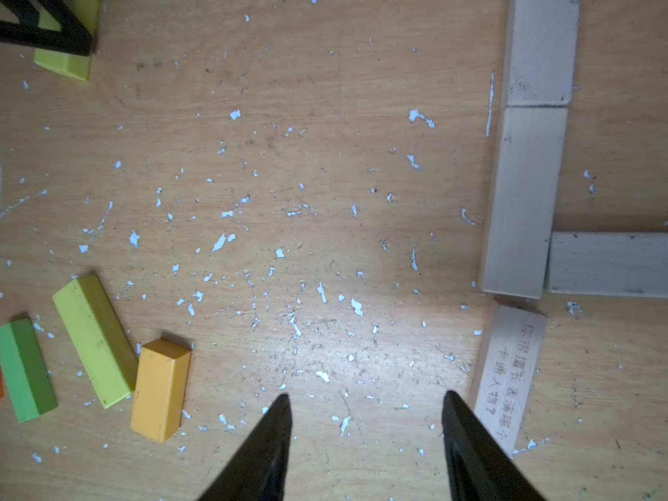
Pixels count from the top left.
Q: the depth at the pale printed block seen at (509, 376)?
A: around 14 centimetres
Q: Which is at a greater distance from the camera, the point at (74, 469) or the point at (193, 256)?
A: the point at (74, 469)
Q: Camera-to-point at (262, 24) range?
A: around 18 centimetres
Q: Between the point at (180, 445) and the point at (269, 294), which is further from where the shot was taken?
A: the point at (180, 445)
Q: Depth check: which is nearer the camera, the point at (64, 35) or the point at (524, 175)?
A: the point at (524, 175)
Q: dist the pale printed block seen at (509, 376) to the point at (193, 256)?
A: around 21 centimetres
